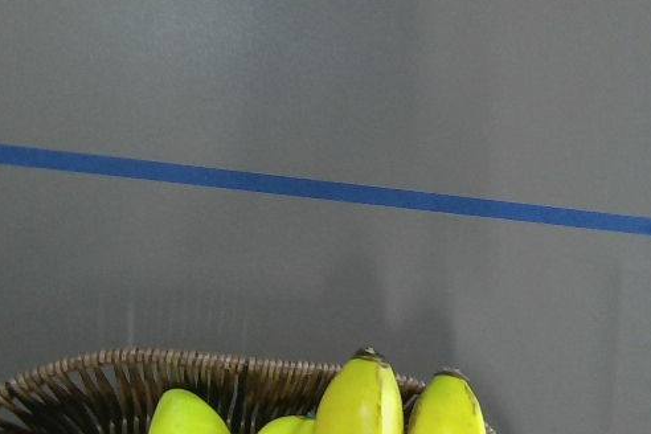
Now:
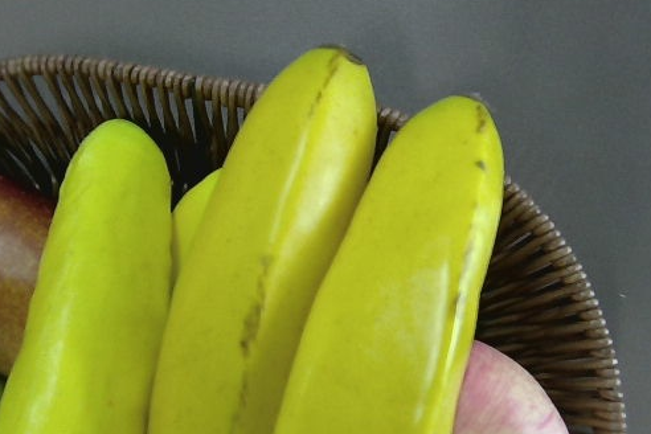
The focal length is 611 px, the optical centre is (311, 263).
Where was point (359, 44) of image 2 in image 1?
[339, 294]
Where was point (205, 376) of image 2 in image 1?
out of view
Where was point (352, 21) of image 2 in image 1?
[333, 277]
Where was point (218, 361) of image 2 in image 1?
out of view
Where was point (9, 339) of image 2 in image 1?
out of view
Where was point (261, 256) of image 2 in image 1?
out of view
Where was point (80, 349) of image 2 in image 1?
out of view
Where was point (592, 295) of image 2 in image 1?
out of view
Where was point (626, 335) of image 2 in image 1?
out of view
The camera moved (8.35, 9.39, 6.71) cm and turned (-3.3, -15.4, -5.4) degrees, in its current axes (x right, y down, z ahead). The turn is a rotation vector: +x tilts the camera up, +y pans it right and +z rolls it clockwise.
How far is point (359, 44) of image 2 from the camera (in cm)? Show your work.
In image 1: (339, 294)
Lens distortion: small
Without the rotation = (339, 294) rotated by (3.3, 15.4, 5.4) degrees = (508, 270)
Shift in y = 270 - 44 = 226 px
Pixels from centre = 270 - 263 = 7 px
Depth = (focal length * move down - pixels from centre * move ahead) / shift = (611 * 9.39 - 7 * 6.71) / 226 = (5737.29 - 46.97) / 226 = 5690.32 / 226 = 25.2 cm
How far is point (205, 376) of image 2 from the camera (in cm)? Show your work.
In image 1: out of view, so can't triangulate
Depth ≈ 15.2 cm
